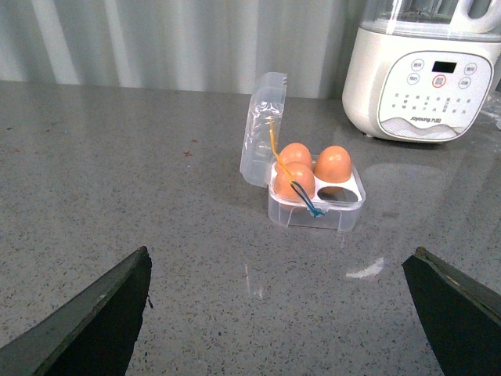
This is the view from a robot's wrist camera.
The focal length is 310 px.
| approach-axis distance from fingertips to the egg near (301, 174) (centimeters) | 20.4 |
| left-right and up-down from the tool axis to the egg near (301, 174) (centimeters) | 4.3 right; 7.2 down |
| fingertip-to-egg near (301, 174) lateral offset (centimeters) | 4.3 right |
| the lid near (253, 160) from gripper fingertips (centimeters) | 23.0 |
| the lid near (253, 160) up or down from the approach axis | down |
